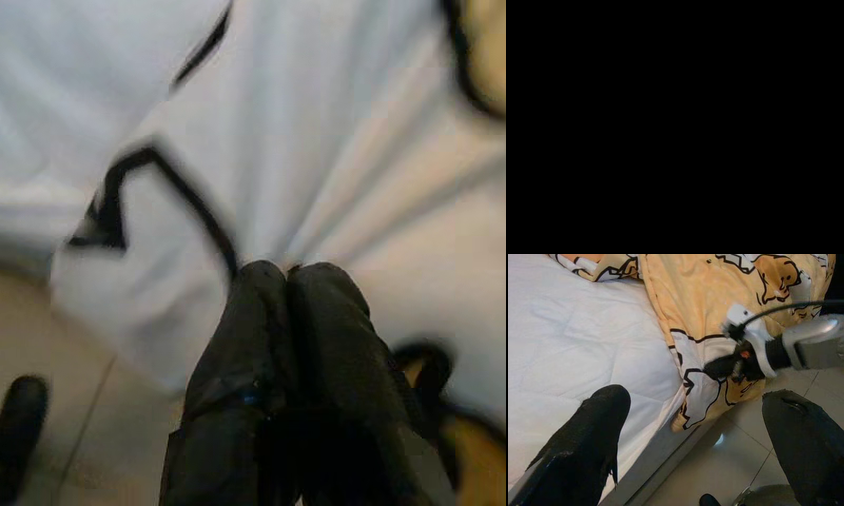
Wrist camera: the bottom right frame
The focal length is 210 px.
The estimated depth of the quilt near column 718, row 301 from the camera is 0.410 m.
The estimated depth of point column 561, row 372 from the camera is 0.294 m.
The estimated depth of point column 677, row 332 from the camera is 0.345 m.
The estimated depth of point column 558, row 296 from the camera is 0.385 m.
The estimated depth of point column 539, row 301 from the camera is 0.371 m.
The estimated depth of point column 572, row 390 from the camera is 0.284 m.
